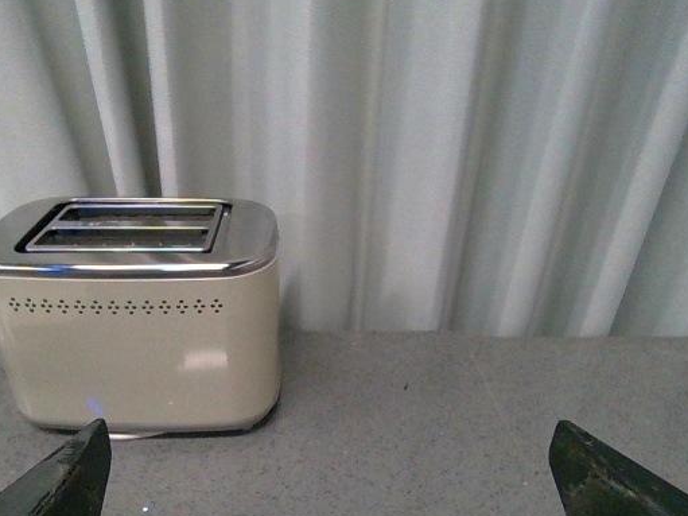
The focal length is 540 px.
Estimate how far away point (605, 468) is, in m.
0.084
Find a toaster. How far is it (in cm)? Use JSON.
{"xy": [132, 307], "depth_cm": 41.7}
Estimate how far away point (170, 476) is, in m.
0.460
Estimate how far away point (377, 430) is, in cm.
50.7
